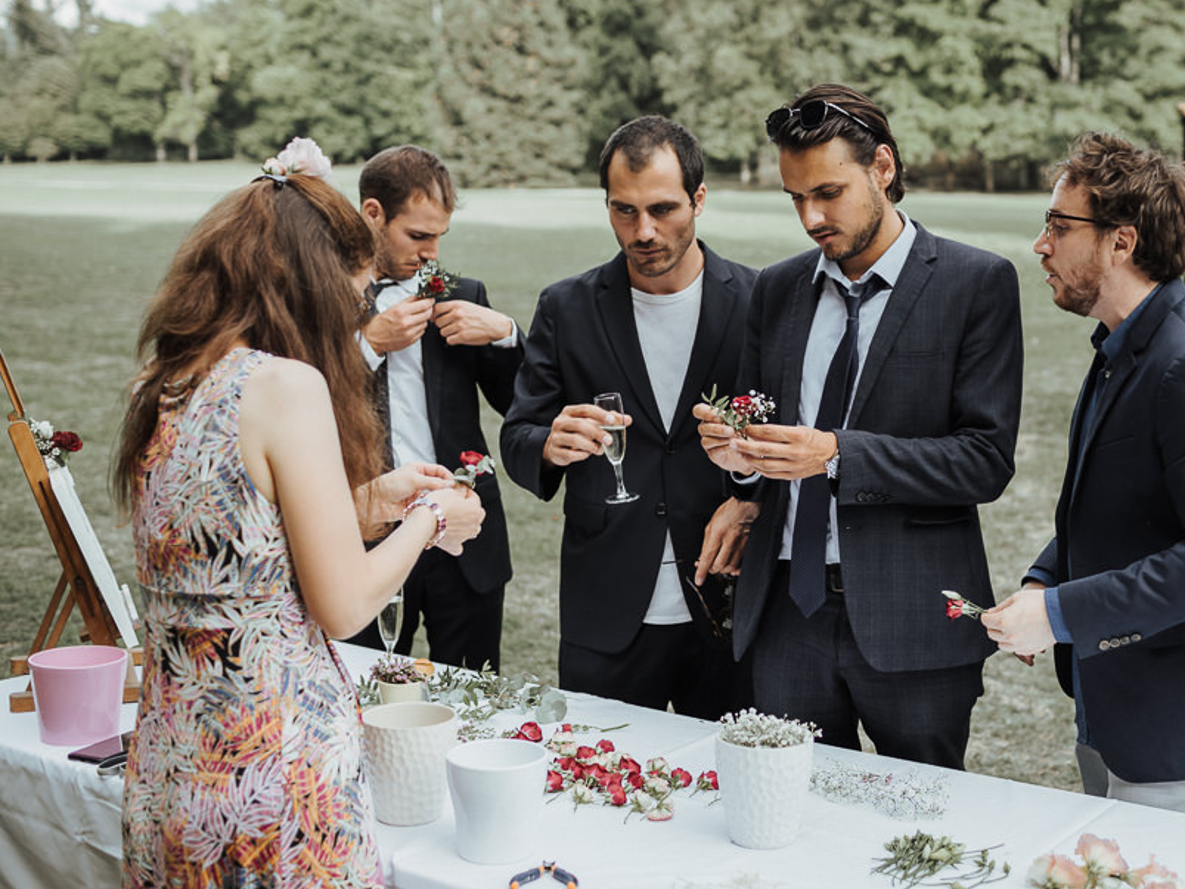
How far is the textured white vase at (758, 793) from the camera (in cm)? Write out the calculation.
Opposite edges: (764, 747), (764, 850)
Actual span ≈ 16.4 cm
Apparent span = 850 − 747 = 103 px
Focal length ≈ 1220 px
Depth = focal length × actual span ÷ apparent span = 1220 × 16.4 ÷ 103 = 194.3 cm
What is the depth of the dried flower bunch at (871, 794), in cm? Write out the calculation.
Opposite edges: (810, 782), (947, 801)
Actual span ≈ 24.5 cm
Apparent span = √((947 − 810)² + (801 − 782)²) = 138 px
Depth = focal length × actual span ÷ apparent span = 1220 × 24.5 ÷ 138 = 216.6 cm
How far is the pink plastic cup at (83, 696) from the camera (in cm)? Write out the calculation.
Opposite edges: (77, 645), (77, 747)
Actual span ≈ 21.0 cm
Apparent span = 747 − 645 = 102 px
Depth = focal length × actual span ÷ apparent span = 1220 × 21.0 ÷ 102 = 251.2 cm
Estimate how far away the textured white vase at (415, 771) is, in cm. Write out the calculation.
Opposite edges: (409, 702), (409, 826)
Actual span ≈ 21.0 cm
Apparent span = 826 − 702 = 124 px
Depth = focal length × actual span ÷ apparent span = 1220 × 21.0 ÷ 124 = 206.6 cm
